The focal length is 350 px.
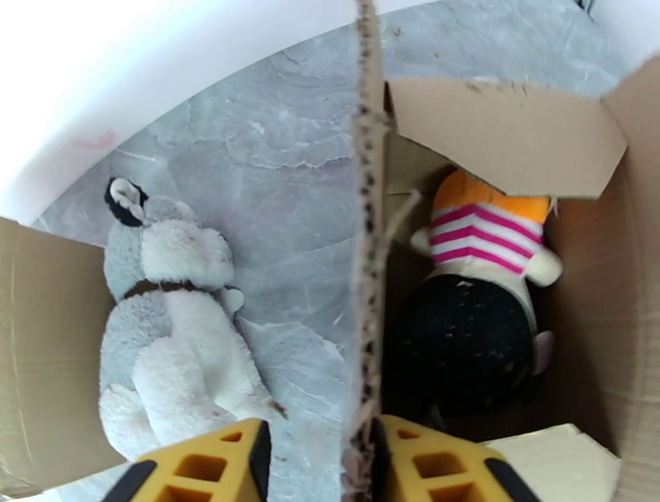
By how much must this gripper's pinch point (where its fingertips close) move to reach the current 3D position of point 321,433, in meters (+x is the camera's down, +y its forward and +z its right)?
(0.108, 0.192, -0.003)

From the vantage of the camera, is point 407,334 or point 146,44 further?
point 146,44

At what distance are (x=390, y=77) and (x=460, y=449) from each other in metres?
0.352

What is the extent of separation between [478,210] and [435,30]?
11.00 inches

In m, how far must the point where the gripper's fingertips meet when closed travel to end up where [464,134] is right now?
0.124

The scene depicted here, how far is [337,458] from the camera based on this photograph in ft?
0.903

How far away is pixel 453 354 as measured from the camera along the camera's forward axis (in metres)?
0.181

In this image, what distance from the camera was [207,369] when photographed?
0.777ft

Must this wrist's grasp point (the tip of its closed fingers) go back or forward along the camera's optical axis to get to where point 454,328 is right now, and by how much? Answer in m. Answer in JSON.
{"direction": "forward", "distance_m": 0.093}

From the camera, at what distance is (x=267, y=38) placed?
33.3 cm

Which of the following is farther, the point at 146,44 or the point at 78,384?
the point at 146,44

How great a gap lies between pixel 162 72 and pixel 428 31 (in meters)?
0.310

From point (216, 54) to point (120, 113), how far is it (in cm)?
13.9

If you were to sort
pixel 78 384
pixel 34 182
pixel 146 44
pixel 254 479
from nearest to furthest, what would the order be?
pixel 254 479 → pixel 78 384 → pixel 146 44 → pixel 34 182

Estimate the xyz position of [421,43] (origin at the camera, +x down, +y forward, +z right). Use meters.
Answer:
(-0.244, 0.325, 0.112)

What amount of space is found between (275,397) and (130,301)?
0.152 metres

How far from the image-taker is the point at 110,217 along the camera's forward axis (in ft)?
1.218

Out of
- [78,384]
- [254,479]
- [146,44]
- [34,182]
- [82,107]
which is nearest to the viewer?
[254,479]

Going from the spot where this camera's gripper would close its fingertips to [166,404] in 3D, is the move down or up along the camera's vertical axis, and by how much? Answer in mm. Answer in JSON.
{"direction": "down", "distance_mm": 45}

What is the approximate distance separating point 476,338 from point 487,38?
352 mm

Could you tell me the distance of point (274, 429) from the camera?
29.1cm

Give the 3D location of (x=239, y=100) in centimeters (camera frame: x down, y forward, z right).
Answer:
(-17.9, 35.7, -9.4)

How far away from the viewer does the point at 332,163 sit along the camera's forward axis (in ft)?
1.053

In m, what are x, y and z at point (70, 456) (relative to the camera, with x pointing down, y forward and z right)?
(0.165, 0.188, -0.211)

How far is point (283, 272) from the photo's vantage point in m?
0.313

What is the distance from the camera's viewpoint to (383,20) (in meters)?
0.339

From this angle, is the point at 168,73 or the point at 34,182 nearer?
the point at 168,73
